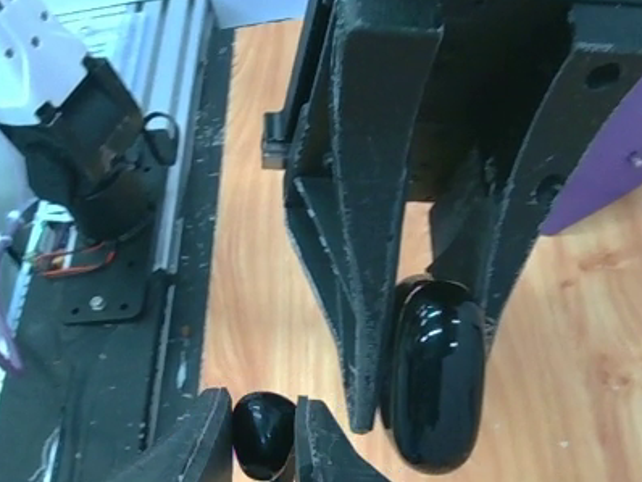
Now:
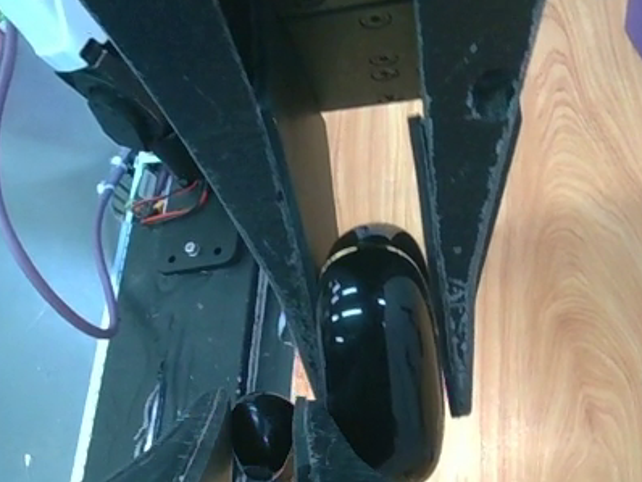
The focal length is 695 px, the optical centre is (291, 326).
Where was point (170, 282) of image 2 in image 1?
[71, 333]
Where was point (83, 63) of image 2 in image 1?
[35, 120]
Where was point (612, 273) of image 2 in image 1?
hidden
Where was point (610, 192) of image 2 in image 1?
hidden
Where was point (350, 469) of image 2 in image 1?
on the gripper
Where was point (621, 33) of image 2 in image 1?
hidden
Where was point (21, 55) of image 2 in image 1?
out of view
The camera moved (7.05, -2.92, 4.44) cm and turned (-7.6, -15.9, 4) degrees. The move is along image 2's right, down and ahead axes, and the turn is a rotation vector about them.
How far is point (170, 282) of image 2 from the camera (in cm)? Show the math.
Match in image 1: (71, 333)
Lens distortion: small
Corrected for the turn = (71, 333) rotated by (7.6, 15.9, -4) degrees = (268, 250)
Parallax in x = 268 - 170 = 98 px
Pixels from centre = 268 - 291 = -23 px
Depth = (focal length × move right - pixels from centre × move ahead) / parallax = (695 × 7.05 - (-23) × 4.44) / 98 = (4899.75 - (-102.12)) / 98 = 5001.87 / 98 = 51.0 cm
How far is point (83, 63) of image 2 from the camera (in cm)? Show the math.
Match in image 1: (35, 120)
Lens distortion: small
Corrected for the turn = (35, 120) rotated by (7.6, 15.9, -4) degrees = (215, 43)
Parallax in x = 215 - 83 = 132 px
Pixels from centre = 215 - 291 = -76 px
Depth = (focal length × move right - pixels from centre × move ahead) / parallax = (695 × 7.05 - (-76) × 4.44) / 132 = (4899.75 - (-337.44)) / 132 = 5237.19 / 132 = 39.7 cm
